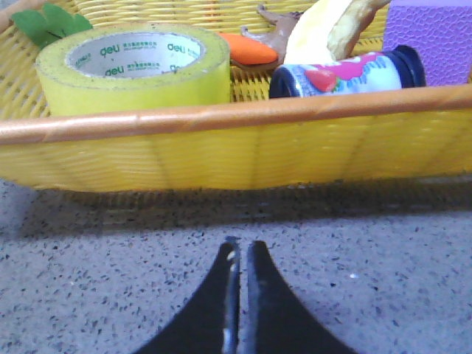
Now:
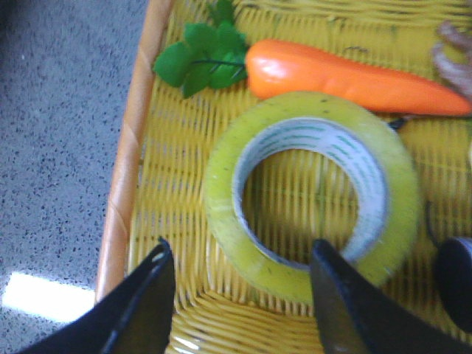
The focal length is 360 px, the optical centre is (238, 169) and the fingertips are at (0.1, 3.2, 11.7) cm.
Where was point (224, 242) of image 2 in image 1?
[51, 72]
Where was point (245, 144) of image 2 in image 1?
[73, 46]
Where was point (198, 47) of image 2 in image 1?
[54, 22]
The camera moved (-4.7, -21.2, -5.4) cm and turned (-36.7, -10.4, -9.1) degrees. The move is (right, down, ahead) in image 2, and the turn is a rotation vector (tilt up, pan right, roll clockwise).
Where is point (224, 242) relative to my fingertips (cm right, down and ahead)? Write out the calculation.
Same point in image 1: (51, 72)
Lens distortion: small
Without the rotation = (51, 72) rotated by (36.7, 10.4, 9.1) degrees = (99, -302)
Parallax in y = -302 - 242 = -544 px
Pixels from centre = -302 - 169 = -471 px
Depth = (focal length * move down - pixels from centre * move ahead) / parallax = (360 * (-21.2) - (-471) * (-5.4)) / (-544) = (-7632 - 2543.4) / (-544) = -10175.4 / (-544) = 18.7 cm
Right of the camera = (x - centre x) * depth / focal length = (224 - 238) * 18.7 / 360 = -0.7 cm
Down from the camera = (y - centre y) * depth / focal length = (242 - 169) * 18.7 / 360 = 3.8 cm
Offset = (right, down, depth) - fingertips = (-0.7, 3.8, 18.7) - (0.1, 3.2, 11.7) = (-0.8, 0.6, 7.0) cm
Between the fingers? no
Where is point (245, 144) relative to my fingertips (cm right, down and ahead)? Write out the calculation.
Same point in image 1: (73, 46)
Lens distortion: small
Without the rotation = (73, 46) rotated by (36.7, 10.4, 9.1) degrees = (126, -365)
Parallax in y = -365 - 144 = -509 px
Pixels from centre = -365 - 169 = -534 px
Depth = (focal length * move down - pixels from centre * move ahead) / parallax = (360 * (-21.2) - (-534) * (-5.4)) / (-509) = (-7632 - 2883.6) / (-509) = -10515.6 / (-509) = 20.7 cm
Right of the camera = (x - centre x) * depth / focal length = (245 - 238) * 20.7 / 360 = 0.4 cm
Down from the camera = (y - centre y) * depth / focal length = (144 - 169) * 20.7 / 360 = -1.4 cm
Offset = (right, down, depth) - fingertips = (0.4, -1.4, 20.7) - (0.1, 3.2, 11.7) = (0.3, -4.6, 9.0) cm
Between the fingers? no
